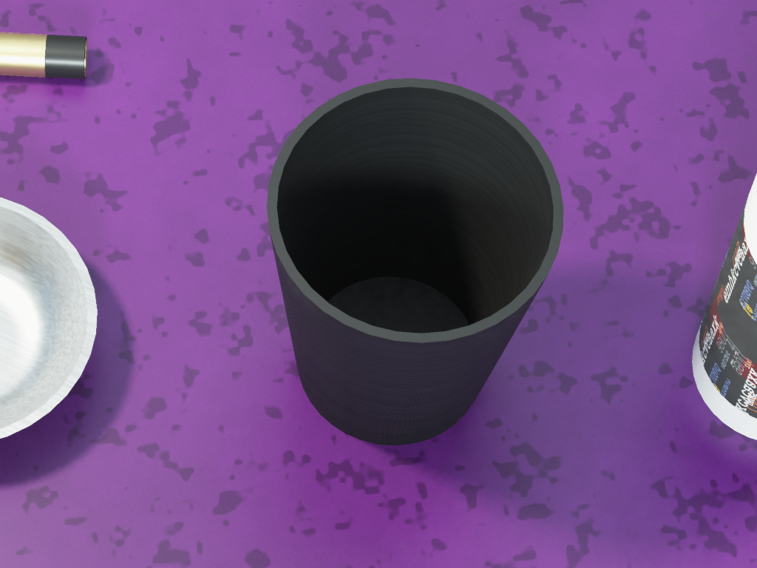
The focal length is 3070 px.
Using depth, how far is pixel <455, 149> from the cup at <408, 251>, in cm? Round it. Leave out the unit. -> 6
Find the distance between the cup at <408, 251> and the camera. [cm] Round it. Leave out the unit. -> 99
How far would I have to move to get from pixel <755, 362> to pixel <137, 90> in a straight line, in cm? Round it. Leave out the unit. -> 23
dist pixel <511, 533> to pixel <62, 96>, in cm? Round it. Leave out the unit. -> 21
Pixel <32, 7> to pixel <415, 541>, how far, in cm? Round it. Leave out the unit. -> 23
